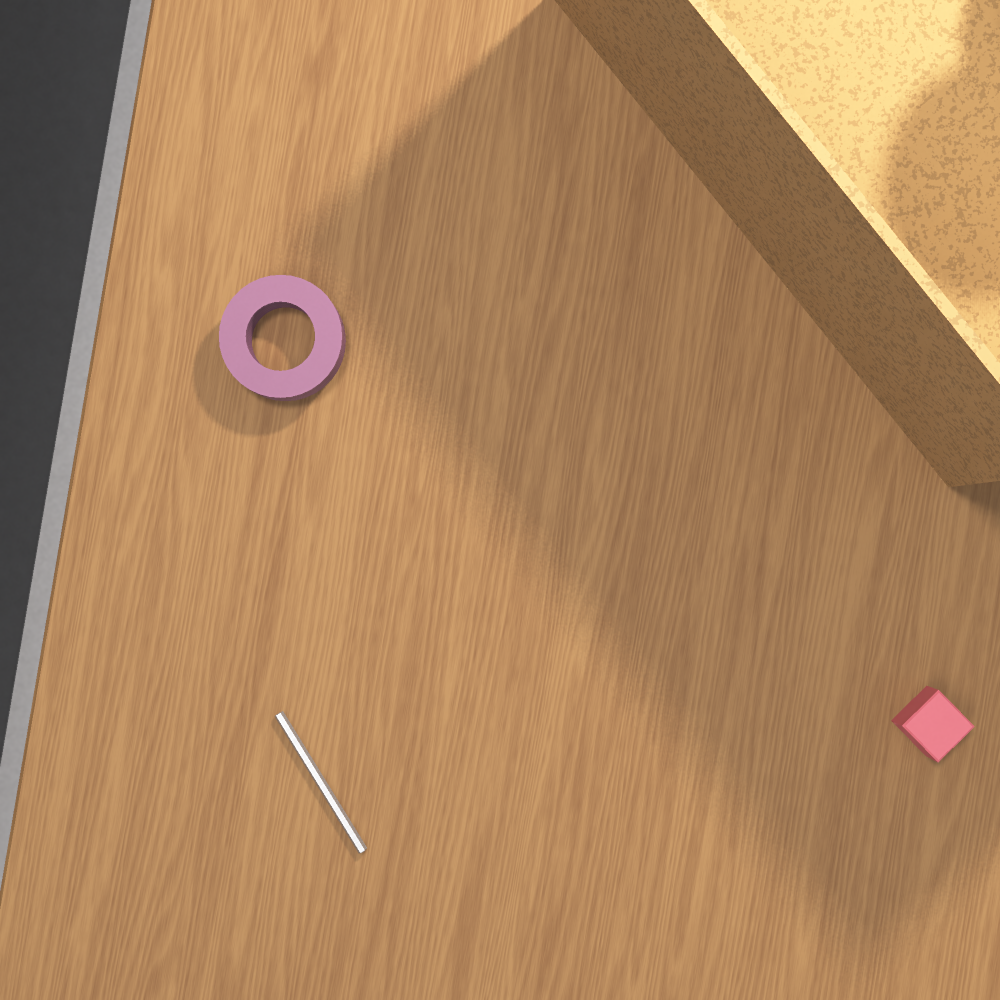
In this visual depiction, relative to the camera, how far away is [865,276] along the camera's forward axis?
0.672m

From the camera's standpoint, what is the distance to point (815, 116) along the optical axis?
0.791m

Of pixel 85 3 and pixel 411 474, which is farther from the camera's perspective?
pixel 85 3

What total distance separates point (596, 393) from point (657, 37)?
17.3 centimetres

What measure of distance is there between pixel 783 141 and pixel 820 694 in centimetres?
27.4

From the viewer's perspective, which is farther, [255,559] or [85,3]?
[85,3]

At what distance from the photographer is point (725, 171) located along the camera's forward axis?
2.441 ft

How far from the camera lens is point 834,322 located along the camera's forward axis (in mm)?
761

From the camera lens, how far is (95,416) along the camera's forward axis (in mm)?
791

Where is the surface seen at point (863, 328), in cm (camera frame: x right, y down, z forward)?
(15.8, -7.4, 72.7)

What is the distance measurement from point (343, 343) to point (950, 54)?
12.49 inches

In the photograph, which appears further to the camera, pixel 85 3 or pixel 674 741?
pixel 85 3

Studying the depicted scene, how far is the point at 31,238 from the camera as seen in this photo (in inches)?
60.29

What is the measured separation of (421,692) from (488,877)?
9.2cm

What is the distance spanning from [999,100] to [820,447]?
184 millimetres

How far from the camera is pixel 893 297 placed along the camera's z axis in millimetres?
659

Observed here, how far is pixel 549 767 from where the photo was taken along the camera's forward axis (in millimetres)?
786

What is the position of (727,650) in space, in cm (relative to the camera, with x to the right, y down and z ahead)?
(10.7, 7.1, 78.8)

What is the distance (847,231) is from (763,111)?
0.188 feet

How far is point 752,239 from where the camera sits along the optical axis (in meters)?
0.785

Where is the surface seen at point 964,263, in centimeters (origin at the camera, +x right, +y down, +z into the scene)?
(21.9, -11.1, 78.9)
